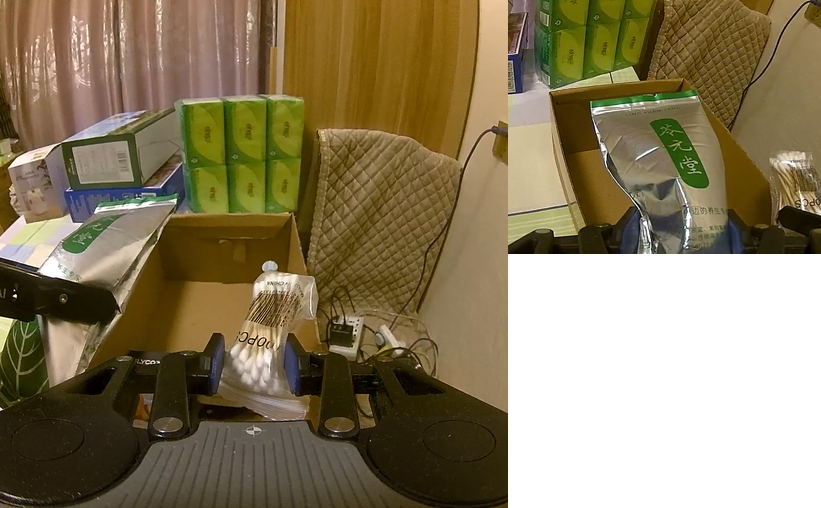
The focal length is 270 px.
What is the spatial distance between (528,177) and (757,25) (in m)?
0.77

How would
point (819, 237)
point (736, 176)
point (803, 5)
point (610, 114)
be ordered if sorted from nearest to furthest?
point (819, 237) < point (610, 114) < point (736, 176) < point (803, 5)

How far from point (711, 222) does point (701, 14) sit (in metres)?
0.69

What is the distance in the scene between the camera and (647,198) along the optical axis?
0.446 feet

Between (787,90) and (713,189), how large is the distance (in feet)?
2.58

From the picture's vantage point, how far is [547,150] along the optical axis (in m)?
0.43

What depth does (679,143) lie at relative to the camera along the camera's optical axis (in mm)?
154

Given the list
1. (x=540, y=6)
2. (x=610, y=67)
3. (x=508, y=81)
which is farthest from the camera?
(x=610, y=67)

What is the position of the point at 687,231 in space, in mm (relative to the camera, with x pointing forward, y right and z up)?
(121, 10, -49)

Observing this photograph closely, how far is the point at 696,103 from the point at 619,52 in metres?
0.47

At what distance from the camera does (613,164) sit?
151 mm

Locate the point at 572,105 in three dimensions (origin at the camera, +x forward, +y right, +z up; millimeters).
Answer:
(362, -129, 32)

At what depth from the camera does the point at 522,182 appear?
1.217ft

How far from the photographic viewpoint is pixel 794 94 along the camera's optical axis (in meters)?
0.78

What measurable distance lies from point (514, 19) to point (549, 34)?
7.61 inches

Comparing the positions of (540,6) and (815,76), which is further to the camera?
(815,76)

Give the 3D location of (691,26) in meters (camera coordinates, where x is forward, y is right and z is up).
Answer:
(0.713, 0.073, 0.279)

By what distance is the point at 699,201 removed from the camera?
0.13 meters

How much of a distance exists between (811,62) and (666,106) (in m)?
0.71

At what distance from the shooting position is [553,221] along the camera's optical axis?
13.45 inches

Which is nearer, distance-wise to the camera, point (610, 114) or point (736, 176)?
point (610, 114)

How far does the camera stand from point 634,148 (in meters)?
0.15

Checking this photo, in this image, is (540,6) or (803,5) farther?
(803,5)
